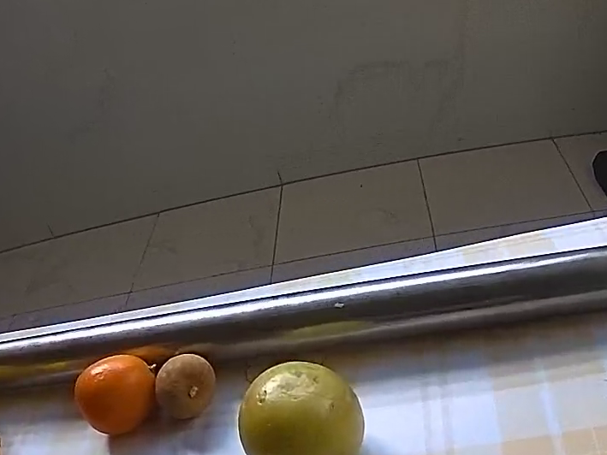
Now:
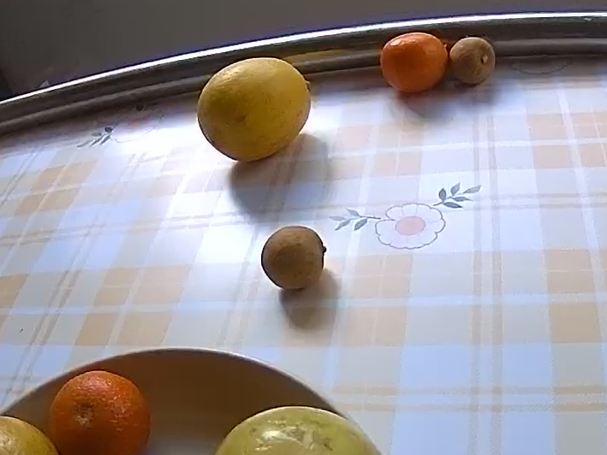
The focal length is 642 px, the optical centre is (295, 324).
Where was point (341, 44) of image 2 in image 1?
[50, 364]
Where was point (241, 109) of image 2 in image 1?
out of view
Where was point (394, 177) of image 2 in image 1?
out of view
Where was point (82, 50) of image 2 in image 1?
out of view
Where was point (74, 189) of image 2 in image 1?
out of view
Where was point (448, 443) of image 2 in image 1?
out of view
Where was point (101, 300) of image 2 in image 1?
out of view
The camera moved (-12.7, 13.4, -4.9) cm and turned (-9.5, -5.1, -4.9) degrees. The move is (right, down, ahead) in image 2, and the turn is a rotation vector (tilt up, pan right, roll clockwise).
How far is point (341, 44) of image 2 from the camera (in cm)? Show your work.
In image 1: (50, 364)
Lens distortion: too large to triangulate
Depth by eye ≈ 37.5 cm
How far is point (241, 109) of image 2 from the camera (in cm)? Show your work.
In image 1: out of view, so can't triangulate
Depth by eye ≈ 31.1 cm
